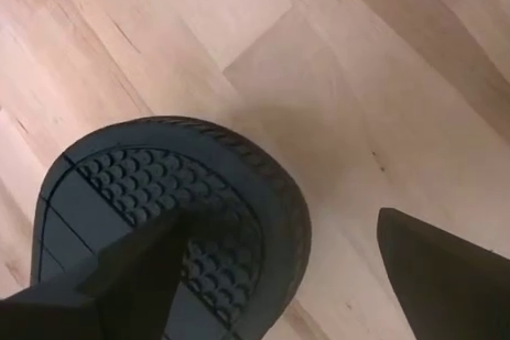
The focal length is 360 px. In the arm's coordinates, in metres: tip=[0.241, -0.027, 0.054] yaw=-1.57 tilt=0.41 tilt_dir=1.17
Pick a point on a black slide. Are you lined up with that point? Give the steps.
Black slide: at (153, 167)
Spot straight below the gripper: (287, 219)
Offset right in the picture ≈ -0.041 m
Offset up in the picture ≈ 0.014 m
Picture right, in the arm's axes = (cos(yaw), sin(yaw)) = (cos(-1.57), sin(-1.57)) = (0.001, -1.000)
Picture up, in the arm's axes = (-sin(yaw), cos(yaw)) = (1.000, 0.001)
Move = offset right · picture right + offset up · picture up = -0.041 · (0.001, -1.000) + 0.014 · (1.000, 0.001) = (0.014, 0.041) m
Target = tip + move = (0.241, -0.027) + (0.014, 0.041) = (0.255, 0.014) m
Distance to move = √(0.014² + 0.041²) = 0.043 m
Lined up (within 0.02 m)? 0.043 ≥ 0.02, so no
